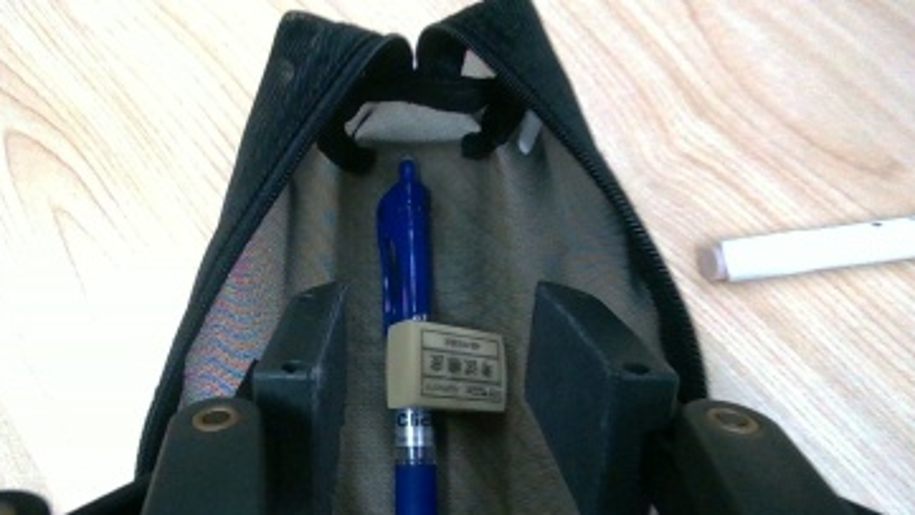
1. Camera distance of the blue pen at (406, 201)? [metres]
0.174
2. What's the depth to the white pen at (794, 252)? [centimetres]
16.0
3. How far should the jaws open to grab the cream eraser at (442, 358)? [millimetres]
23
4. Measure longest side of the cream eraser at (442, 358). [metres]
0.035
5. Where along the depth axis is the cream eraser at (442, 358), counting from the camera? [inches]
5.9
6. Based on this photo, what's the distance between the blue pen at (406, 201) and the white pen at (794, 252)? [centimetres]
11.5
